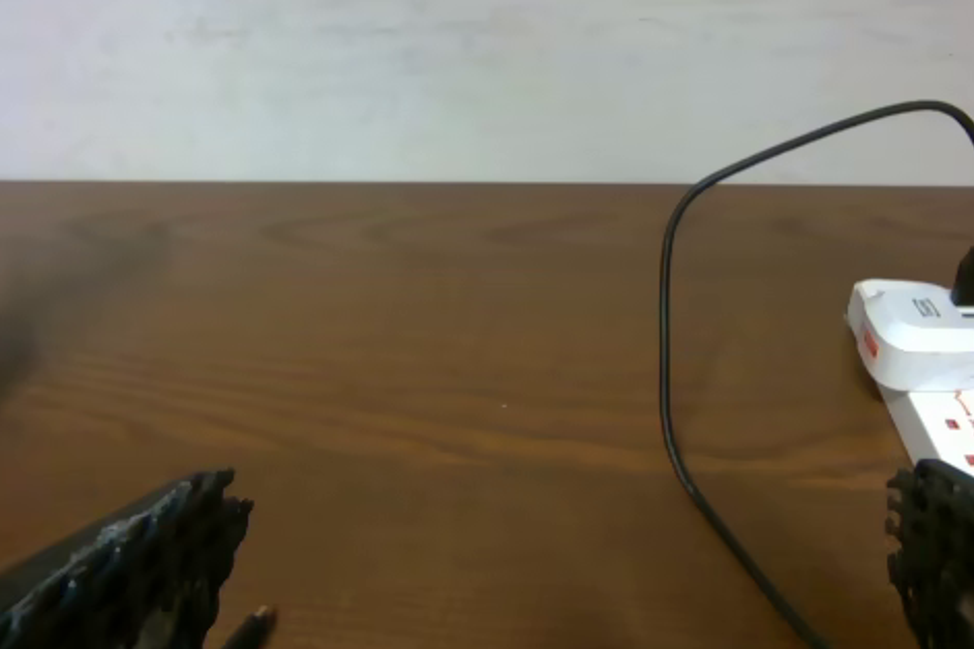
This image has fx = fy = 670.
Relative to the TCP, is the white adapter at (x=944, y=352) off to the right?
Yes.
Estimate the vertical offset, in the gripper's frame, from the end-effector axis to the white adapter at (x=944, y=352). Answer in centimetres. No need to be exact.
Down by 8 cm.
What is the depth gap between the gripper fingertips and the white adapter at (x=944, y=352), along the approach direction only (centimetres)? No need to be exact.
20 cm.
